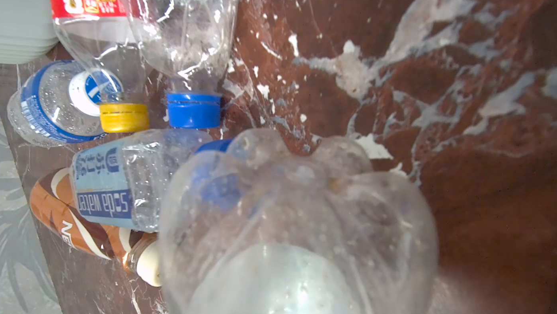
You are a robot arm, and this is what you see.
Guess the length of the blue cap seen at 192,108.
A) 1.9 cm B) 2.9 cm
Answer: B
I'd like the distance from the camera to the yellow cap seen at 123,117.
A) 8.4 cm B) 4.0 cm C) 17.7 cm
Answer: C
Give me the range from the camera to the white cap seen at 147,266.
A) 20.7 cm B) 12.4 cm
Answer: A
